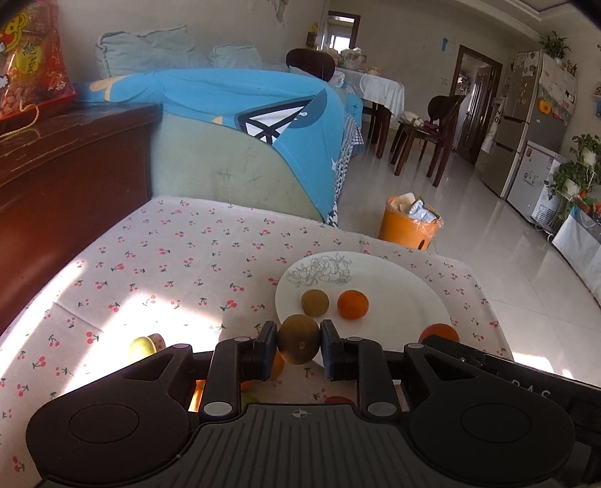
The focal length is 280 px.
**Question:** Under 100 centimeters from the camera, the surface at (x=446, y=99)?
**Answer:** nope

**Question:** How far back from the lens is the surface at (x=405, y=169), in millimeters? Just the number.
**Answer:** 2314

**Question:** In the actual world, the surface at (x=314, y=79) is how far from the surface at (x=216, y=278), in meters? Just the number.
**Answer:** 0.317

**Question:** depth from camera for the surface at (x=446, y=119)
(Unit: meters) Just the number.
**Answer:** 1.853

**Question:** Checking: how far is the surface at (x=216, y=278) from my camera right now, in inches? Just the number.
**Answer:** 12.6

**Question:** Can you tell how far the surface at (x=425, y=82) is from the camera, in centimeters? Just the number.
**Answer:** 356.6

